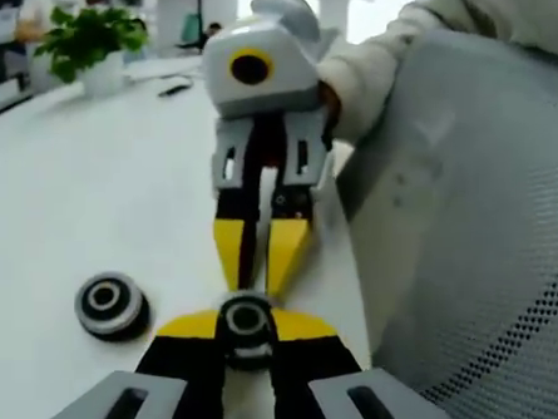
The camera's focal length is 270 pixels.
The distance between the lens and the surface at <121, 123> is 402 millimetres.
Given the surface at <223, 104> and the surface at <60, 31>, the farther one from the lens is the surface at <60, 31>.
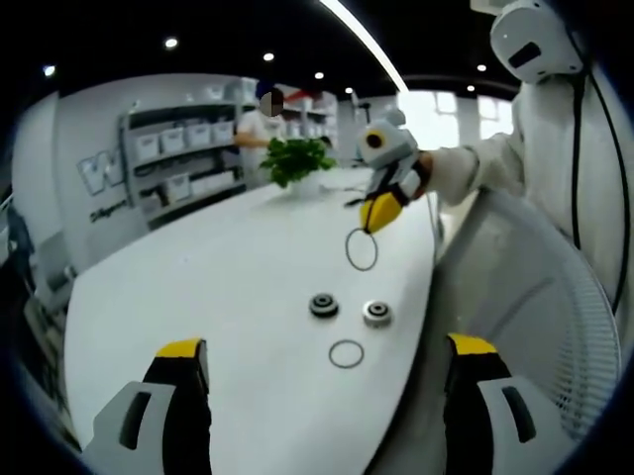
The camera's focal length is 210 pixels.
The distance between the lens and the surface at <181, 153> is 1683 millimetres.
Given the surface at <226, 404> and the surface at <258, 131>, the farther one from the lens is the surface at <258, 131>.
